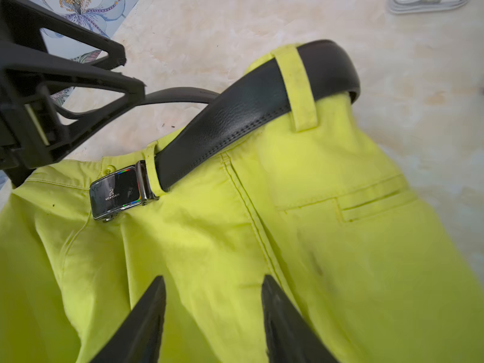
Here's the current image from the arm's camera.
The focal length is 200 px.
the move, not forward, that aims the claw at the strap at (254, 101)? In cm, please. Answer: Right 2.4 cm, up 7.0 cm.
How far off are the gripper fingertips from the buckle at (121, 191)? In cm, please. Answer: 13.6 cm.
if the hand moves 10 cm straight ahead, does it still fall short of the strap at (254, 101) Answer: No.
